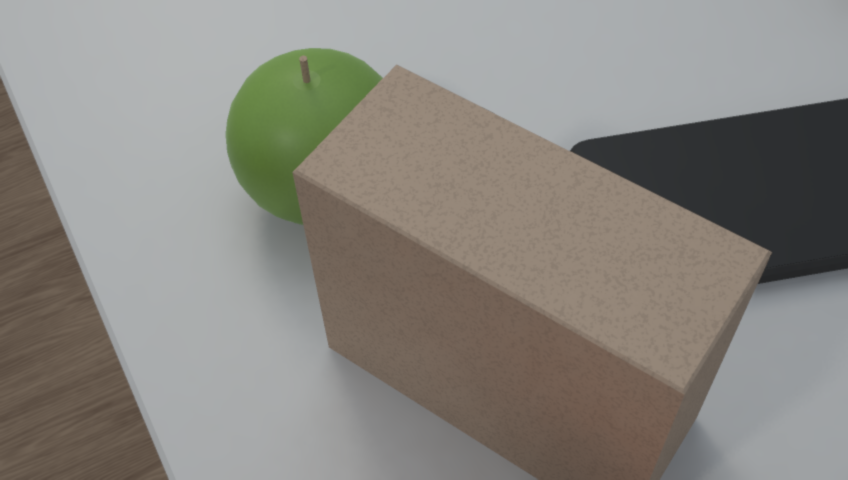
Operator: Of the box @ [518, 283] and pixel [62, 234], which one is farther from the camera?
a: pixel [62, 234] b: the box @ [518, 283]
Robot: a: pixel [62, 234]
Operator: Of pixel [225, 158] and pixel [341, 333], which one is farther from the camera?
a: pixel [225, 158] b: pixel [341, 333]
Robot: a: pixel [225, 158]
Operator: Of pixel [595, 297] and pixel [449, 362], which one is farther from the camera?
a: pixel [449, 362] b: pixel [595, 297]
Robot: a: pixel [449, 362]
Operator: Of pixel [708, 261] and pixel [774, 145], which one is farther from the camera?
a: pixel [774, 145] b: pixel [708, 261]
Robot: a: pixel [774, 145]
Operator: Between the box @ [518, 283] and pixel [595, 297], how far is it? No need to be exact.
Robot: 2cm
